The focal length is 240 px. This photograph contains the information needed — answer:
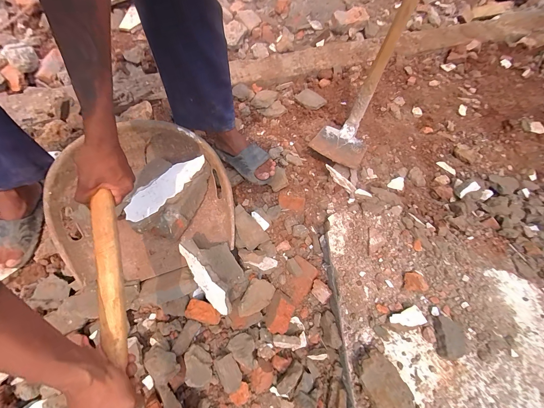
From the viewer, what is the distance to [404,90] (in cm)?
105.7

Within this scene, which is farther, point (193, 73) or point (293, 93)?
point (293, 93)

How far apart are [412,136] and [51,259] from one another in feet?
3.884

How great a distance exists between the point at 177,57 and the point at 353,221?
23.02 inches

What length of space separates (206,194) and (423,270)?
616 millimetres

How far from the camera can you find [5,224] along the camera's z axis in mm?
601

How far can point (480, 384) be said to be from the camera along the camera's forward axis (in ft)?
1.678

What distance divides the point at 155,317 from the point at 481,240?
0.916 metres

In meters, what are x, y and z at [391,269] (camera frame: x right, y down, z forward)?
(0.298, 0.164, 0.604)

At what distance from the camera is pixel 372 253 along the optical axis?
622 millimetres

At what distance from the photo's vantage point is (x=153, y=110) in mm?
875

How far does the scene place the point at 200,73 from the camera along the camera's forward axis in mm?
557

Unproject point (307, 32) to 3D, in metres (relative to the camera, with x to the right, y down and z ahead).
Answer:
(0.166, -0.808, 1.143)

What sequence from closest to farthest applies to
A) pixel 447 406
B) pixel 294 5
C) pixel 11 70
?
pixel 447 406
pixel 11 70
pixel 294 5

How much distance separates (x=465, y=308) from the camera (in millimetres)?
579

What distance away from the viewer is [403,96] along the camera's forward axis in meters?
1.037

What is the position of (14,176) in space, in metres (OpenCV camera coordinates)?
(-0.590, -0.063, 0.556)

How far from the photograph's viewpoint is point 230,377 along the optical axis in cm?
53.3

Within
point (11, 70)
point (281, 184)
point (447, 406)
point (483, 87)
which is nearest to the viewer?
point (447, 406)

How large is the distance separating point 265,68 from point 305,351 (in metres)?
1.047

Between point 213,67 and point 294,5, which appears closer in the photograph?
point 213,67

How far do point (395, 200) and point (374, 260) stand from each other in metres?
0.225

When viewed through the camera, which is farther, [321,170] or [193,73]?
[321,170]
